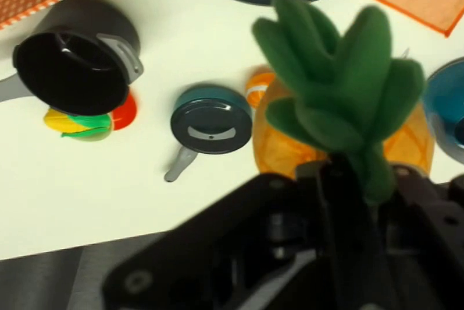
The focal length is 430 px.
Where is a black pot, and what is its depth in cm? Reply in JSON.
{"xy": [75, 60], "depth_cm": 49.5}
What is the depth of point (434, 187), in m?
0.12
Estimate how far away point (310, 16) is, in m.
0.15
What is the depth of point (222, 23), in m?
0.51
